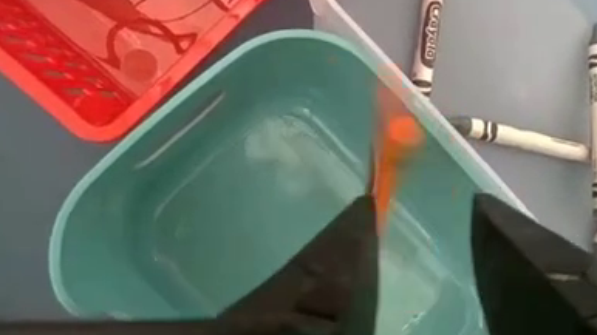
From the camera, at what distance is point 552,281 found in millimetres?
64

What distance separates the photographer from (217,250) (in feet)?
0.64

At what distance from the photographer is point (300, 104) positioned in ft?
0.65

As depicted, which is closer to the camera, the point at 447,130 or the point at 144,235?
the point at 447,130

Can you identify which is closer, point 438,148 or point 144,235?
point 438,148

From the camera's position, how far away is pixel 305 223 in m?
0.20

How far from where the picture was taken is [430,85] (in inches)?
7.85

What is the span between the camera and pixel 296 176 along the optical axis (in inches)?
7.80

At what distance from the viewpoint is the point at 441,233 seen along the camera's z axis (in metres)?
0.20

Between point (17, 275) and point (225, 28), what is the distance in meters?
0.12

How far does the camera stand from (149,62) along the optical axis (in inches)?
7.59

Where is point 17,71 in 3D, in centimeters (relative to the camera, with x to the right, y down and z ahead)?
(-7.0, -2.4, 13.7)

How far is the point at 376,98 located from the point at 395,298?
89mm

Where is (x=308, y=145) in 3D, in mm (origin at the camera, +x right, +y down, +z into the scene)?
(5, -9, 199)

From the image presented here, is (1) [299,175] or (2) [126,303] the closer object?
(2) [126,303]

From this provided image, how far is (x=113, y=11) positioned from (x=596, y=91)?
0.20 metres

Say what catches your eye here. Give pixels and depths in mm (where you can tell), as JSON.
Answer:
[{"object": "teal bin", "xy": [225, 221], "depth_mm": 195}, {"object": "blurred orange crayon", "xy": [388, 167]}]

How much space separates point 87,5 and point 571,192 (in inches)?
8.29
